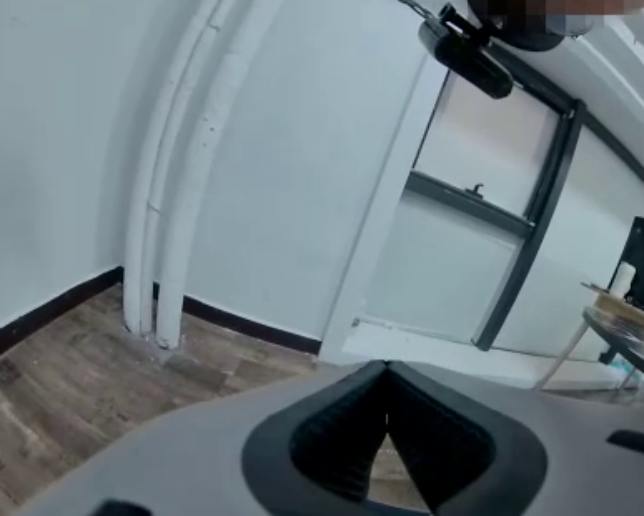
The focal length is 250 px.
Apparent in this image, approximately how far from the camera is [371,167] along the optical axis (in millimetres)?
875

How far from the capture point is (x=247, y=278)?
106.1 centimetres

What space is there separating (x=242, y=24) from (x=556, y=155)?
1.666m

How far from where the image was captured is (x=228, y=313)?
1.117 metres

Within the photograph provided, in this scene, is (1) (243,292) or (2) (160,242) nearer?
(2) (160,242)

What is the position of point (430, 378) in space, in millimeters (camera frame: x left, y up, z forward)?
(-41, -49, 88)

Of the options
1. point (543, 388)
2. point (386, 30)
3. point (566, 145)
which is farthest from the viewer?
point (543, 388)

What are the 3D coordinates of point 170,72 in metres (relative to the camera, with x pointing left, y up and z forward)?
(0.497, 0.549, 0.630)

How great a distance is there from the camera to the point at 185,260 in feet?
2.742

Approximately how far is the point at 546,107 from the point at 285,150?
4.937ft

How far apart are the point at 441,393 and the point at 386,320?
1.400m

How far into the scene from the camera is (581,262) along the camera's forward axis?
116.2 cm

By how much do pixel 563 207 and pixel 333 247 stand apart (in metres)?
1.448

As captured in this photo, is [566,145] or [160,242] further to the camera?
[566,145]

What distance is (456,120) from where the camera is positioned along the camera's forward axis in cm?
105.4

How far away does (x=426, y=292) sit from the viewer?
1.331m

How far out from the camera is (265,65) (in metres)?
0.795
